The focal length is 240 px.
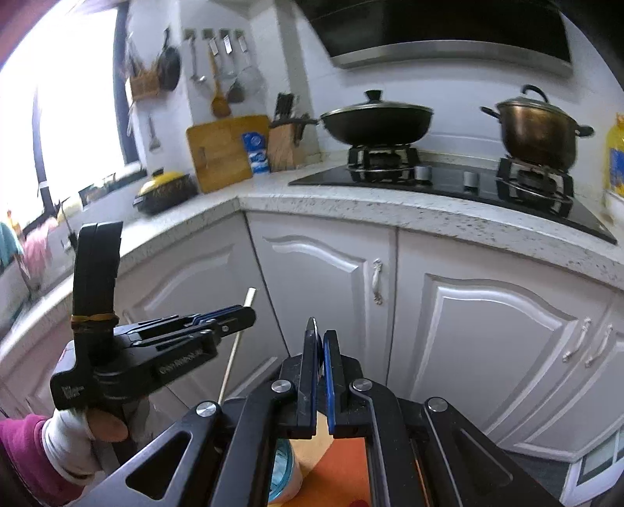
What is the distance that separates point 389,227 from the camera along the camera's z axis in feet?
1.31

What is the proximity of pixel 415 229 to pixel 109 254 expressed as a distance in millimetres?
377

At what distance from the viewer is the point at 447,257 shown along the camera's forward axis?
35.7 cm

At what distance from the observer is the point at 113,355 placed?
3.86 inches

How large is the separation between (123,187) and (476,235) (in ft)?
3.91

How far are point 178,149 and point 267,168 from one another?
430 millimetres

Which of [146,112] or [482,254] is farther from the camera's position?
[146,112]

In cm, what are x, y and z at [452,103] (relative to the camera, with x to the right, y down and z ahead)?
(47.7, -60.0, 56.5)

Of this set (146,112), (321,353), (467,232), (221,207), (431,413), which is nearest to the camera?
(431,413)

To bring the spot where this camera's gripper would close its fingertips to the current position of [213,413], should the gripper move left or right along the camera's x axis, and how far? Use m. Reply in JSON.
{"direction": "left", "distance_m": 0.033}

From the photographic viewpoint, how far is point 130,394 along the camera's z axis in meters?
0.09

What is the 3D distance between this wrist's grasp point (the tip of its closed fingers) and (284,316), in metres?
0.72

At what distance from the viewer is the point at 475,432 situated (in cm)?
5.0

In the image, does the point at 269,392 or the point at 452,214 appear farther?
the point at 452,214

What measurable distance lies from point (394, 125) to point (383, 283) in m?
0.38

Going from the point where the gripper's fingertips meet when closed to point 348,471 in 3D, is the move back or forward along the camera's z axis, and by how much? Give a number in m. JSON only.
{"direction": "forward", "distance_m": 0.121}

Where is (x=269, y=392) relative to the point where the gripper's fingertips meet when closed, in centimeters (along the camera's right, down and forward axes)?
(-1.6, 0.4, -5.4)

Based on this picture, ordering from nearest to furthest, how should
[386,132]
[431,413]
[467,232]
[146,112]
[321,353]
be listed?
[431,413] < [321,353] < [467,232] < [386,132] < [146,112]

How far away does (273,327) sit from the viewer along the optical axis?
2.931 feet

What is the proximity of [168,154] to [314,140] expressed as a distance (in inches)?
26.77

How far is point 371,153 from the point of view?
0.62 metres

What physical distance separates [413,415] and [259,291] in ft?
2.50

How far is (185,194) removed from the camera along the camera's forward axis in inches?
30.65

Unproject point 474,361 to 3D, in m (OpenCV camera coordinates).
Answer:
(0.345, 0.182, 0.409)

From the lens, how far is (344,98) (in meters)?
0.80

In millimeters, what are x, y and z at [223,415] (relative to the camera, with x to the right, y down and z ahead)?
(-31, 47, 68)

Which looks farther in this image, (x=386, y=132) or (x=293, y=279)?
(x=293, y=279)
